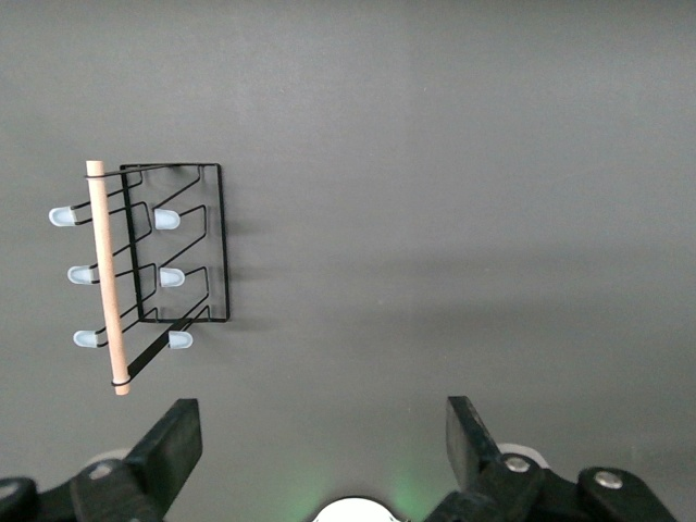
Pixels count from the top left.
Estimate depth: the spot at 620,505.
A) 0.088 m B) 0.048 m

A) 0.088 m

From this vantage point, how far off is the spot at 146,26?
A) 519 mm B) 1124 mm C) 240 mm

A) 519 mm

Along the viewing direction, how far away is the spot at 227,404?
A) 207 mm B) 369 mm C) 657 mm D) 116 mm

C) 657 mm

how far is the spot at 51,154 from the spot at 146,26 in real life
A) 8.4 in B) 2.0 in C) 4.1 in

A) 8.4 in

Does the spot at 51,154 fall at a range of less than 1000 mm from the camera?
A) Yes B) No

A) Yes

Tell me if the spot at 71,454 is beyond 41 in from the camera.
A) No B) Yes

A) No

